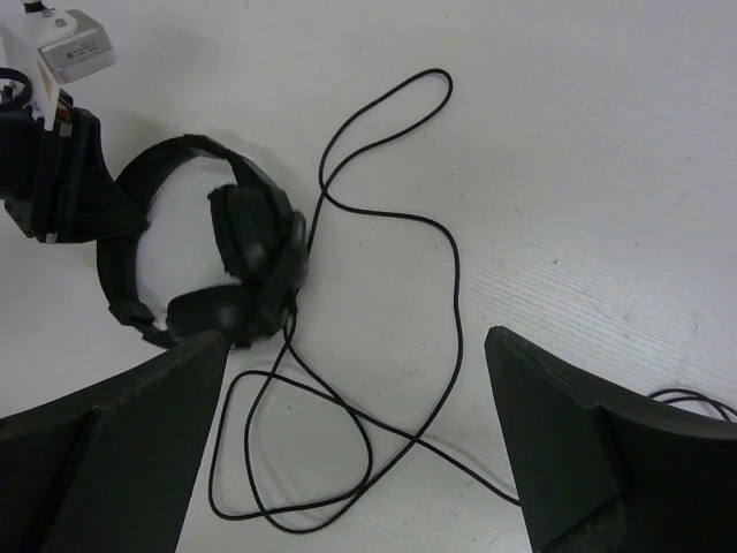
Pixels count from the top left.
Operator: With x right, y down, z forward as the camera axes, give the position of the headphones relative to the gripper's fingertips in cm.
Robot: -7.4, -5.4, 17.4
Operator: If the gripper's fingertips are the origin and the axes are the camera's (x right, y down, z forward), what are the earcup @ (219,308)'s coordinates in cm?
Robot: -10.3, 0.1, 17.5
